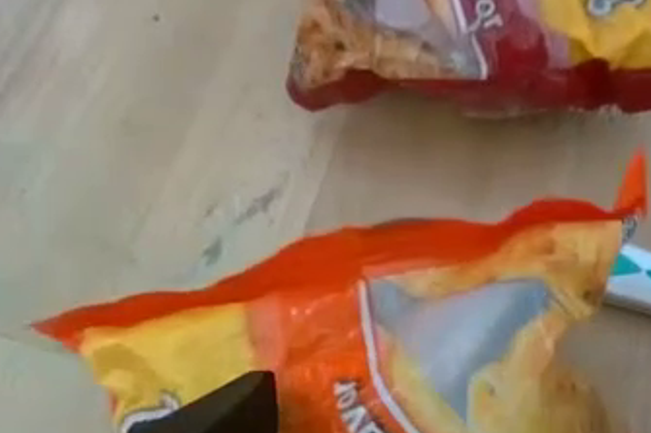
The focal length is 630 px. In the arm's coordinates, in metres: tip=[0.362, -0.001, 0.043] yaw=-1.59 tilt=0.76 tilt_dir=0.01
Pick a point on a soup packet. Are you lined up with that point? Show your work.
Soup packet: at (444, 406)
Spot straight below the gripper: (467, 387)
Offset right in the picture: about -0.004 m
Offset up in the picture: about -0.005 m
Picture right, in the arm's axes = (cos(yaw), sin(yaw)) = (cos(-1.59), sin(-1.59)) = (-0.019, -1.000)
Picture up, in the arm's axes = (-sin(yaw), cos(yaw)) = (1.000, -0.019)
Move = offset right * picture right + offset up * picture up = -0.004 * (-0.019, -1.000) + (-0.005) * (1.000, -0.019) = (-0.005, 0.004) m
Target = tip + move = (0.362, -0.001) + (-0.005, 0.004) = (0.357, 0.003) m
Length of the move = sqrt((-0.005)^2 + 0.004^2) = 0.006 m
Lined up (within 0.02 m)? 0.006 < 0.02, so yes
